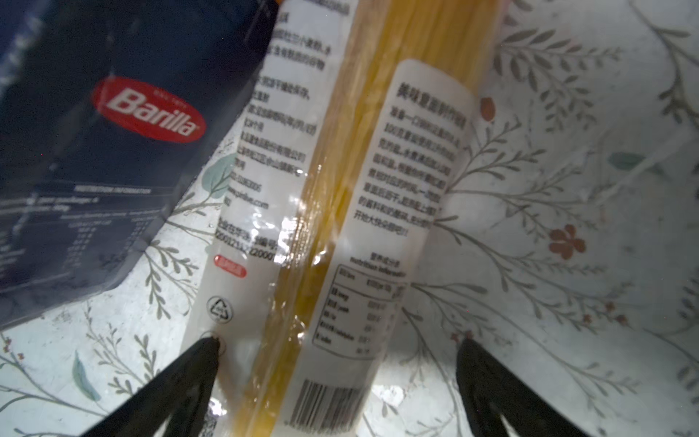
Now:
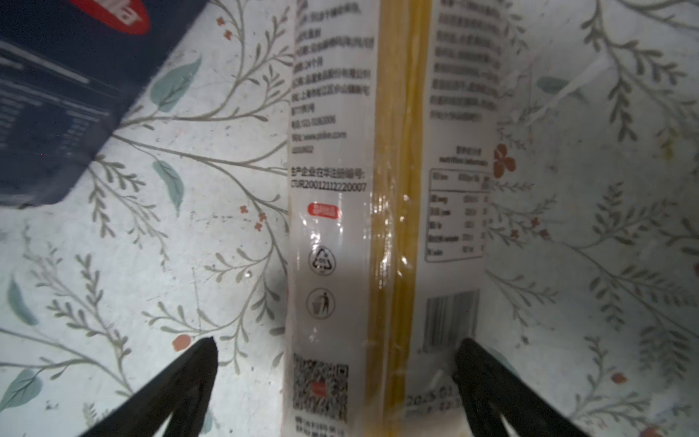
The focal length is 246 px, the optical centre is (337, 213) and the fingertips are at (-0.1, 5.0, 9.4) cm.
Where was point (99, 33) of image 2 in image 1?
[162, 150]
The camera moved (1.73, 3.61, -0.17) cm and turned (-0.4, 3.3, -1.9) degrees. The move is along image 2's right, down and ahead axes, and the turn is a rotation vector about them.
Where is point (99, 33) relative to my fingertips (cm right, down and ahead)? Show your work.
Match in image 1: (162, 150)
Lens distortion: small
Corrected for the turn = (162, 150) rotated by (0.4, -3.3, 1.9) degrees = (142, 139)
Parallax in y = 139 - 33 = 106 px
Pixels from centre = 139 - 213 = -74 px
Depth = (focal length · move down - pixels from centre · move ahead) / parallax = (246 · 3.61 - (-74) · (-0.17)) / 106 = (888.06 - 12.58) / 106 = 875.48 / 106 = 8.3 cm
Right of the camera ≈ -8.0 cm
Down from the camera ≈ -5.7 cm
Offset = (right, down, depth) - fingertips = (-8.0, -5.7, 8.3) - (-0.1, 5.0, 9.4) = (-7.9, -10.7, -1.1) cm
If I closed now, would that point be between the fingertips? no
